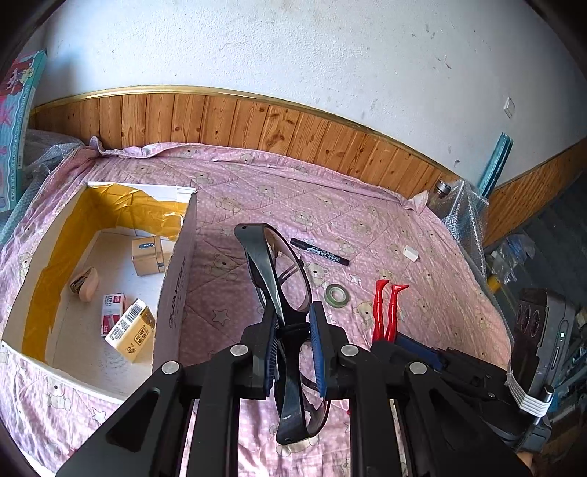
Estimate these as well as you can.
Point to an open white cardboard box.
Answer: 176,271
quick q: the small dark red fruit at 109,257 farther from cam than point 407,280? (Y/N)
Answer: Small dark red fruit not visible.
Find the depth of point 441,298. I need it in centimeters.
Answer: 49.5 centimeters.
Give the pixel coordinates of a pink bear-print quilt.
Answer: 352,219
